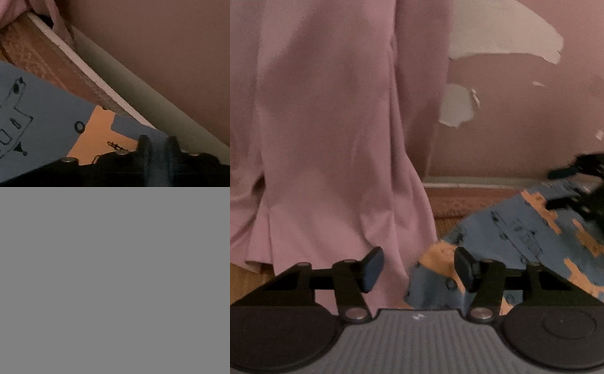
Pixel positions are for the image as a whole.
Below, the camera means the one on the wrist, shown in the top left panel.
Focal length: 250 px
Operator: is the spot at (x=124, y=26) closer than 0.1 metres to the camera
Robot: No
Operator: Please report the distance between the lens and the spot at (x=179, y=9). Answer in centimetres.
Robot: 15.4 centimetres
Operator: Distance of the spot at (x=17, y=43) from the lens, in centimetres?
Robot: 27.1 centimetres
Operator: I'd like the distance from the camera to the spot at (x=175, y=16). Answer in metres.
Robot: 0.160 metres
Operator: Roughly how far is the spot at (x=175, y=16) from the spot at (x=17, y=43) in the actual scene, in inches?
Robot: 7.6 inches
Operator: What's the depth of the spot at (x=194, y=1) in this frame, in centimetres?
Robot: 14.2 centimetres
